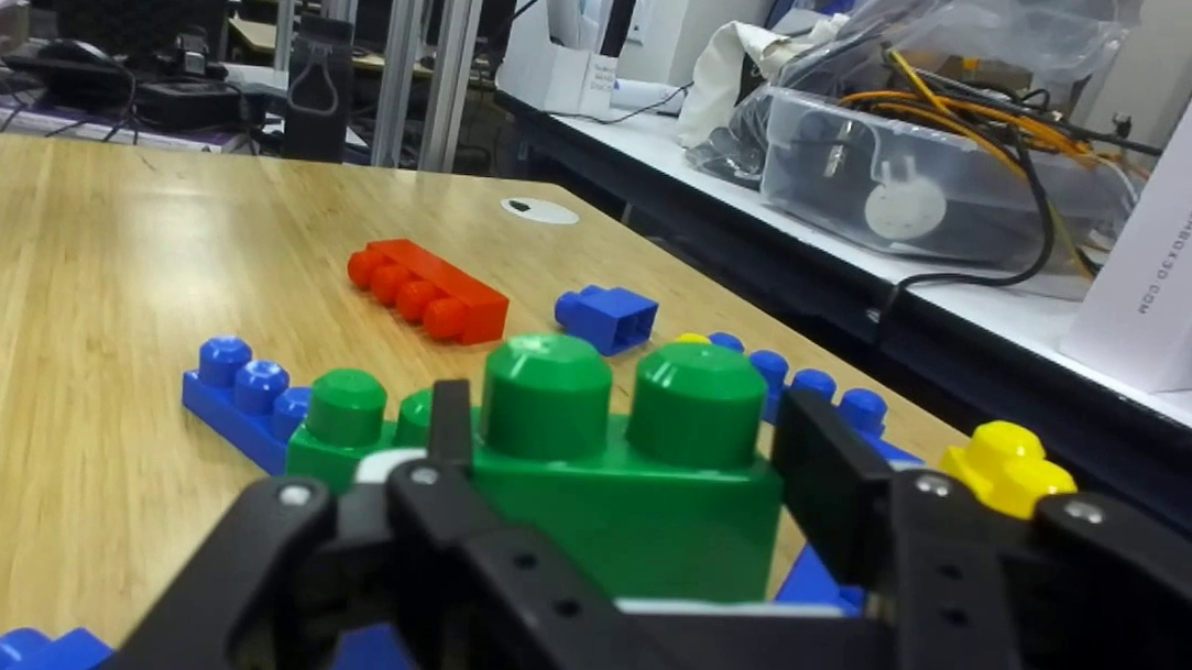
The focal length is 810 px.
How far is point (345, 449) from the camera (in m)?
0.272
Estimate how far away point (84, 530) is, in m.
0.328
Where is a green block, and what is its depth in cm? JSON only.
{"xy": [646, 484], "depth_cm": 15.9}
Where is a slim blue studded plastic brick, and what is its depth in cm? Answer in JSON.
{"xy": [240, 396], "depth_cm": 39.4}
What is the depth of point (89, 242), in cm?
60.3
